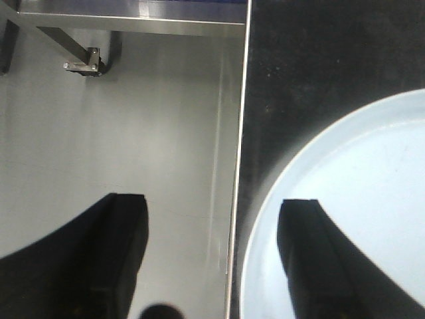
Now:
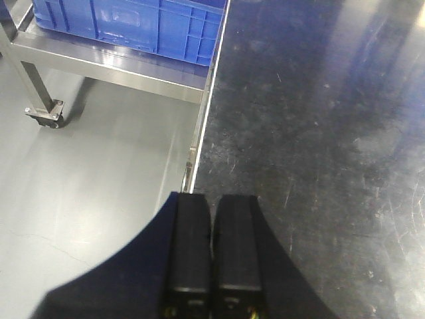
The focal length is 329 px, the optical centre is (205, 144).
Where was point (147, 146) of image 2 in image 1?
[196, 78]
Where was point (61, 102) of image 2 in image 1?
[96, 50]
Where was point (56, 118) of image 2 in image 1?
[96, 69]
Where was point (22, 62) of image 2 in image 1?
[38, 27]
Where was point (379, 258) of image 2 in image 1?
out of view
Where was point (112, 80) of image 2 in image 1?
[137, 30]
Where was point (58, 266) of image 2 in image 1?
hidden
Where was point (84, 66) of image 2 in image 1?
[102, 22]
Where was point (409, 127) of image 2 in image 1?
out of view
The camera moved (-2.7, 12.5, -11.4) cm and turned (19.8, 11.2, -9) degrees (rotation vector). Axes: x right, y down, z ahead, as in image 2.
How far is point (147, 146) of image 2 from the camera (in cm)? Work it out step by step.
Same point in image 1: (196, 78)
Lens distortion: small
With the camera's turn undone = (196, 78) rotated by (-19.8, -11.2, 9) degrees = (132, 187)
Shift in y = 187 − 146 = 41 px
Pixels from centre = 187 − 144 = 43 px
Depth = (focal length × move down − pixels from centre × move ahead) / shift = (329 × 12.5 − 43 × (-11.4)) / 41 = (4112.5 − (-490.2)) / 41 = 4602.7 / 41 = 112.3 cm
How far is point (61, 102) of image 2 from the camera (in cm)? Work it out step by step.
Same point in image 1: (96, 50)
Lens distortion: small
With the camera's turn undone = (96, 50) rotated by (-19.8, -11.2, 9) degrees = (34, 142)
Shift in y = 142 − 102 = 40 px
Pixels from centre = 142 − 144 = -2 px
Depth = (focal length × move down − pixels from centre × move ahead) / shift = (329 × 12.5 − (-2) × (-11.4)) / 40 = (4112.5 − 22.8) / 40 = 4089.7 / 40 = 102.2 cm
